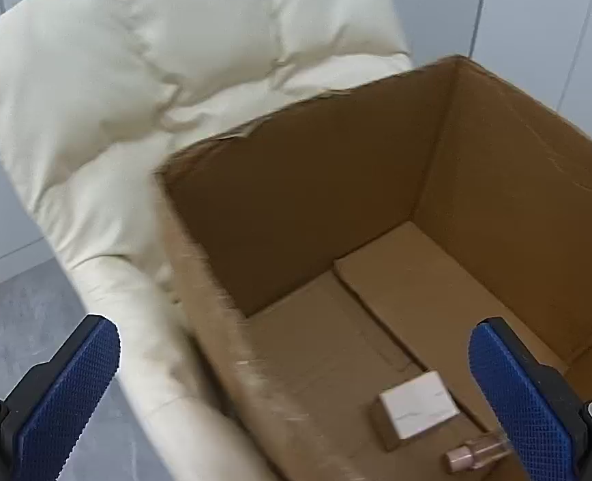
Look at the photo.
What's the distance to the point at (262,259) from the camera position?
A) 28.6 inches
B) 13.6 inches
B
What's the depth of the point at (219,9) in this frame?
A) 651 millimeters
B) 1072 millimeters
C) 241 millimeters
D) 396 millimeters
D
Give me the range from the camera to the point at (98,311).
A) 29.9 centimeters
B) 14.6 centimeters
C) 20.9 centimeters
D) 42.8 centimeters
A
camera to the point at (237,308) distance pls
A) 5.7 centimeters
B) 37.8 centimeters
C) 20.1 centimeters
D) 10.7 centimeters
B
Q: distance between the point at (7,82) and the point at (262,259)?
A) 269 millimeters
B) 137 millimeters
A
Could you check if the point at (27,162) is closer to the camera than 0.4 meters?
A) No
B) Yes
B
